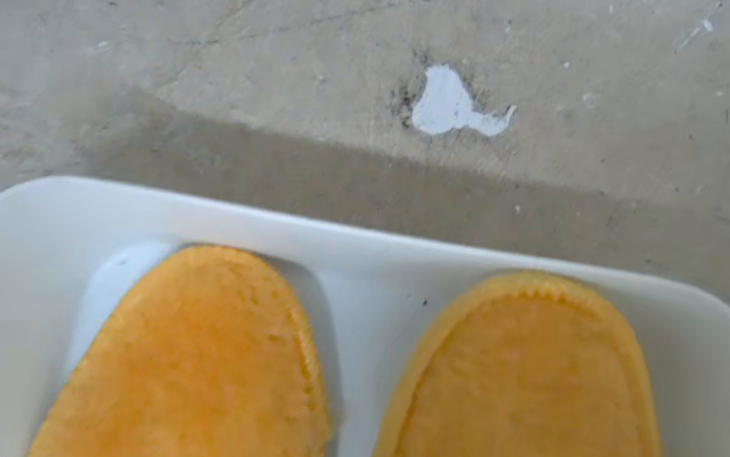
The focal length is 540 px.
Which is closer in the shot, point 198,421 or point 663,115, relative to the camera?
point 198,421

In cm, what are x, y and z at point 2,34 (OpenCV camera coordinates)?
(-11.0, -5.5, 18.0)

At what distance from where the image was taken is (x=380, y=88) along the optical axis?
16.9 cm

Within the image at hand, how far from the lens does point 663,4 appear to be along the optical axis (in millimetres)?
167

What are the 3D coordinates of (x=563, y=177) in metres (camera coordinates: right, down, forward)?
(0.061, -0.014, 0.160)

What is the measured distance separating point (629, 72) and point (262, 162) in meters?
0.116

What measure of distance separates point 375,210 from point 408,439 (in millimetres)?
65

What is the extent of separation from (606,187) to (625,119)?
2.1 centimetres

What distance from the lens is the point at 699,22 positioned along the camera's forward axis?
16.5 centimetres

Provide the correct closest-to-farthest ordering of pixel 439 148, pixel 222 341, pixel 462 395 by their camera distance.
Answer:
pixel 462 395, pixel 222 341, pixel 439 148

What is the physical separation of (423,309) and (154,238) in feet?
0.256

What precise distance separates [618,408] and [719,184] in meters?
0.079

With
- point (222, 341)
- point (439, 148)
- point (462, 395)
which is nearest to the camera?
point (462, 395)

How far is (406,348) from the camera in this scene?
152 millimetres

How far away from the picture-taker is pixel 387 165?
0.165m

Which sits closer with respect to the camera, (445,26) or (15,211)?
(15,211)

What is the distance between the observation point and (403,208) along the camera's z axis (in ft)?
0.532

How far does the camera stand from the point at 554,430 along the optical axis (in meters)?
0.122

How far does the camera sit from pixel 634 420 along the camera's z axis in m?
0.123

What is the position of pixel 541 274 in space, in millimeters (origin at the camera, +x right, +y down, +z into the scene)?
(42, 10, 122)

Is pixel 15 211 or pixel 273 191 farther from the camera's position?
pixel 273 191

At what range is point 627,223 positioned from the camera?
0.157m

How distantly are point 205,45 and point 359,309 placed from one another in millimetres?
90
